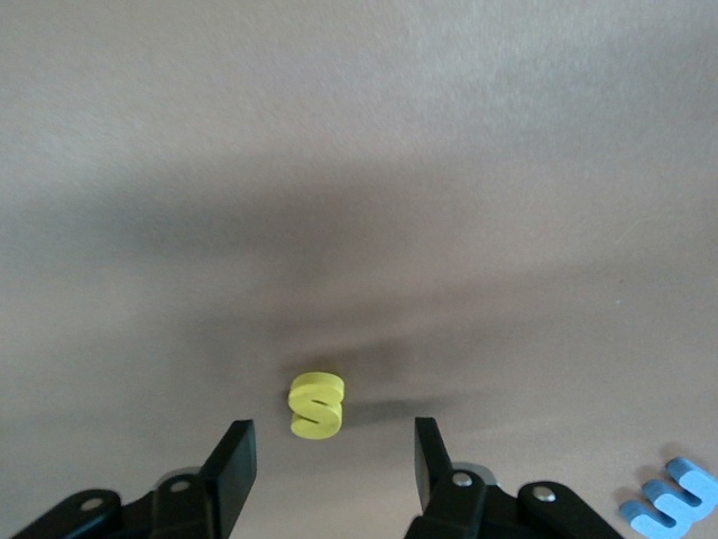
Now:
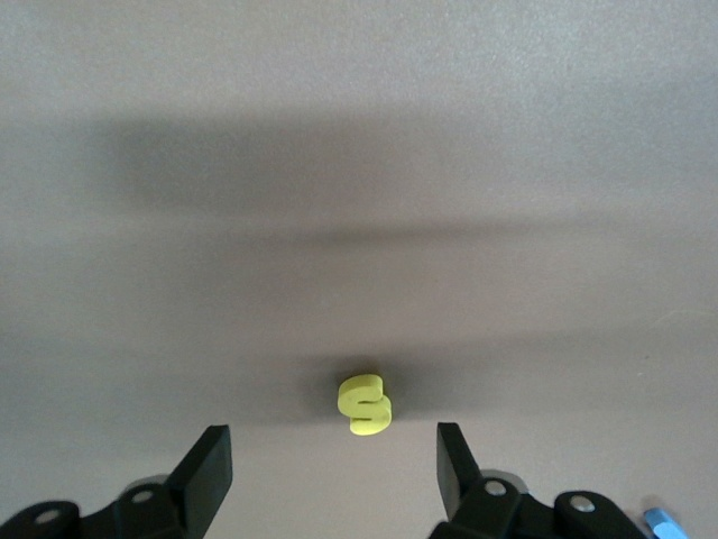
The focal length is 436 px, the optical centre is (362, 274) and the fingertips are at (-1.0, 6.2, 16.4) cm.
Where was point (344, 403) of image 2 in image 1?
[296, 397]
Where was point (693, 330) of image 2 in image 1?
[666, 239]
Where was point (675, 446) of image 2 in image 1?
[681, 379]
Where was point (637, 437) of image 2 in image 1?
[635, 377]
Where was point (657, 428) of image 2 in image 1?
[655, 362]
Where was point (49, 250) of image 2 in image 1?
out of view
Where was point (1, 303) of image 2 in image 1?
out of view
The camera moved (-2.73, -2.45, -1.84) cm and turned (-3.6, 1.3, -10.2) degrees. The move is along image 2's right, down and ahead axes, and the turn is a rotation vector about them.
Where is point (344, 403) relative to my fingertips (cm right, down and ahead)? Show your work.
In image 1: (296, 397)
Lens distortion: small
With the camera's turn undone = (296, 397) rotated by (3.6, -1.3, 10.2) degrees = (269, 354)
Disparity in x = 269 − 344 = -75 px
Pixels from centre = 269 − 362 = -93 px
Depth = (focal length × move right − pixels from centre × move ahead) / disparity = (436 × (-2.73) − (-93) × (-1.84)) / (-75) = (-1190.28 − 171.12) / (-75) = -1361.4 / (-75) = 18.2 cm
Right of the camera = (x − centre x) × depth / focal length = (344 − 362) × 18.2 / 436 = -0.8 cm
Down from the camera = (y − centre y) × depth / focal length = (403 − 274) × 18.2 / 436 = 5.4 cm
From the fingertips = (right, down, depth) − fingertips = (-0.8, 5.4, 18.2) − (-1.0, 6.2, 16.4) = (0.2, -0.8, 1.8) cm
Would closing now pinch that exact spot? no
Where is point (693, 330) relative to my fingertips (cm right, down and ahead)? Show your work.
In image 1: (666, 239)
Lens distortion: small
With the camera's turn undone = (666, 239) rotated by (3.6, -1.3, 10.2) degrees = (656, 265)
Disparity in y = 265 − 330 = -65 px
Pixels from centre = 265 − 274 = -9 px
Depth = (focal length × move down − pixels from centre × move ahead) / disparity = (436 × (-2.45) − (-9) × (-1.84)) / (-65) = (-1068.2 − 16.56) / (-65) = -1084.76 / (-65) = 16.7 cm
Right of the camera ≈ 12.8 cm
Down from the camera ≈ 2.2 cm
From the fingertips = (right, down, depth) − fingertips = (12.8, 2.2, 16.7) − (-1.0, 6.2, 16.4) = (13.8, -4.0, 0.3) cm
Would closing now pinch that exact spot? no
